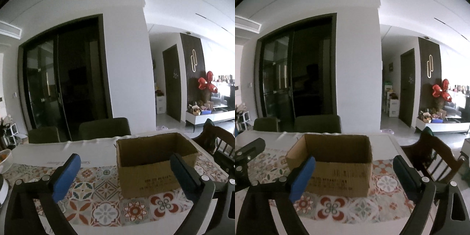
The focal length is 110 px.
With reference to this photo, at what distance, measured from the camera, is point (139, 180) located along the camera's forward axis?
26.2 centimetres

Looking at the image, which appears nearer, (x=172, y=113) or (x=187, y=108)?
(x=187, y=108)

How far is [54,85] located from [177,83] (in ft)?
9.188

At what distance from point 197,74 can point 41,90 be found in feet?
10.392

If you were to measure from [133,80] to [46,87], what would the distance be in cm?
130.0

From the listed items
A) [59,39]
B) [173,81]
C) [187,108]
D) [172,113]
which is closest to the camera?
[59,39]

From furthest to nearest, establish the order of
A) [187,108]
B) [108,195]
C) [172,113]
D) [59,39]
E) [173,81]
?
[172,113] > [173,81] > [187,108] > [59,39] > [108,195]

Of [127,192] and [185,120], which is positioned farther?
[185,120]

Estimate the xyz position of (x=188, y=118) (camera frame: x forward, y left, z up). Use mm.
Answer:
(2205, -1600, -15)

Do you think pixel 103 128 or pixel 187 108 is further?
pixel 187 108

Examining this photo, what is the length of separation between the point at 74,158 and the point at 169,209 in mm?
317

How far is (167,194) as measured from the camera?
274 millimetres

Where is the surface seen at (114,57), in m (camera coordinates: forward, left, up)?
(1.284, 0.049, 0.768)

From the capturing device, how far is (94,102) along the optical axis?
5.303 feet

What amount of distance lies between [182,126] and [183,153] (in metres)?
2.424

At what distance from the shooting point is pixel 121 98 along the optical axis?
1.438m

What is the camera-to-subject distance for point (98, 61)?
1.394 metres

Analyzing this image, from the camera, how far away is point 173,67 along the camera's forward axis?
103.42 inches

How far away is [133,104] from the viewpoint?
146.7 centimetres

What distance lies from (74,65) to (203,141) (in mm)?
1758

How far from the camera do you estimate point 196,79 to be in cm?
206.4

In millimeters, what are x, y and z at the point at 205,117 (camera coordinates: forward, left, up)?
(1910, -1909, 19)

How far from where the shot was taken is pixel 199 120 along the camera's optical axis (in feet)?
6.332
